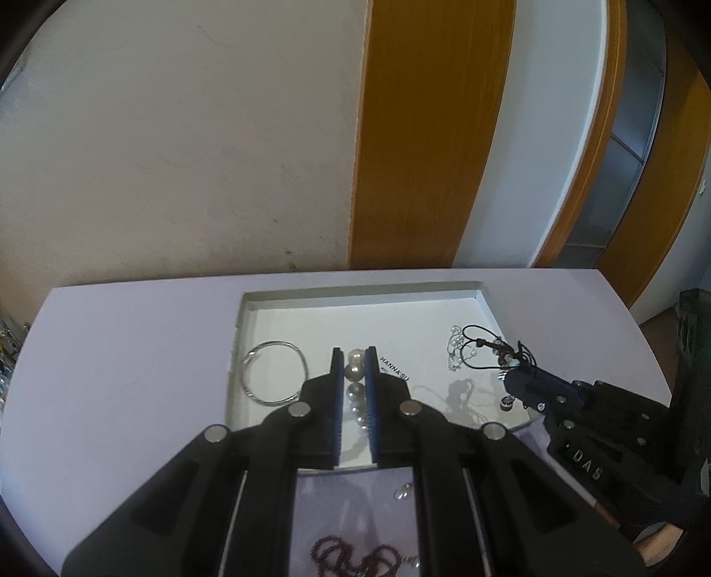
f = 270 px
> How far apart are the spot at pixel (209, 132) and the spot at pixel (295, 220) in real space, point to point, in m?
0.160 m
> What's the range from the camera to the spot at pixel (290, 295), in m?
0.306 m
> Please tell me whether the spot at pixel (311, 73) or the spot at pixel (295, 220) is farther from the camera.
the spot at pixel (295, 220)
